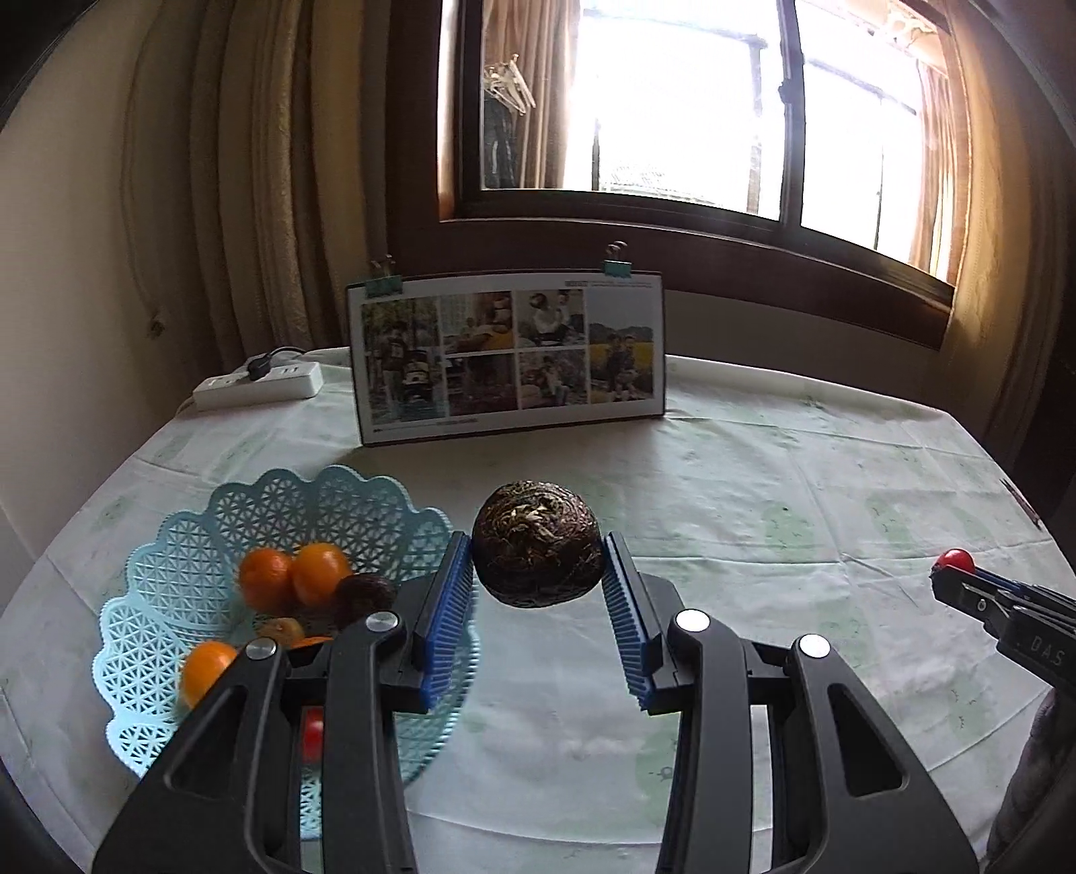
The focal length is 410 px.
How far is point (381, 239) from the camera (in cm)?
71.4
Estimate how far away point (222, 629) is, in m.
0.175
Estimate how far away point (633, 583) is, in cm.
9.2
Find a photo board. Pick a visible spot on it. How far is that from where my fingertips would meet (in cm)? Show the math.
Where the fingertips would meet: pixel (533, 548), depth ≈ 13.1 cm
Photo board: pixel (508, 355), depth ≈ 35.6 cm
Ahead = object depth - fingertip depth = 35.6 - 13.1 = 22.5 cm
Right of the fingertips ≈ -2.2 cm
Down from the fingertips ≈ -10.9 cm
Distance = √(ahead² + right² + down²) = √(22.5² + (-2.2)² + (-10.9)²) = 25.1 cm
